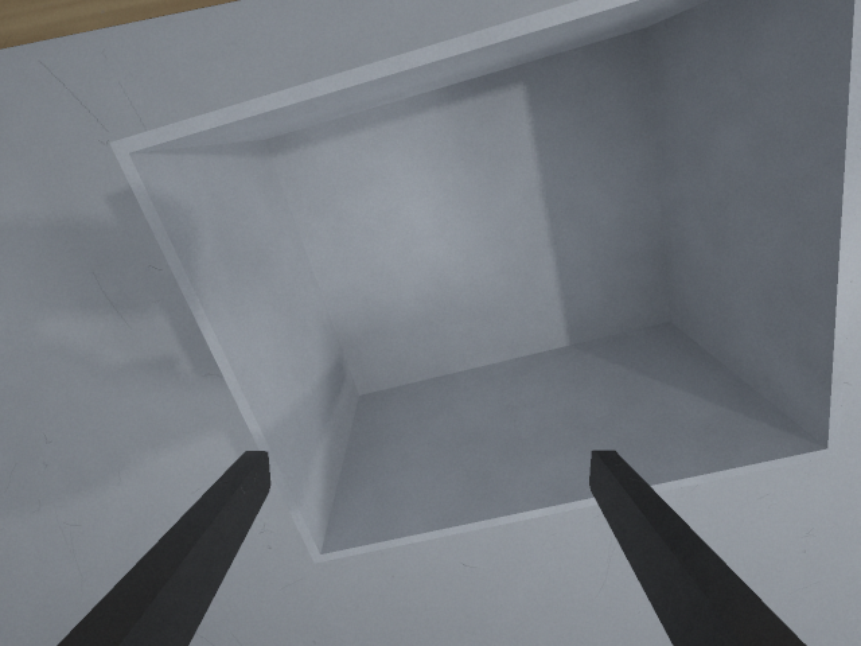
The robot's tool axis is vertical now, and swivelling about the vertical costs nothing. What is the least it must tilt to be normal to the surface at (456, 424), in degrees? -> 90 deg
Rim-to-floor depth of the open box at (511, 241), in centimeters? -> 12 cm
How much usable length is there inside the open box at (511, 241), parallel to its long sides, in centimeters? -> 19 cm
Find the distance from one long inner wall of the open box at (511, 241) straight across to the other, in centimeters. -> 15 cm
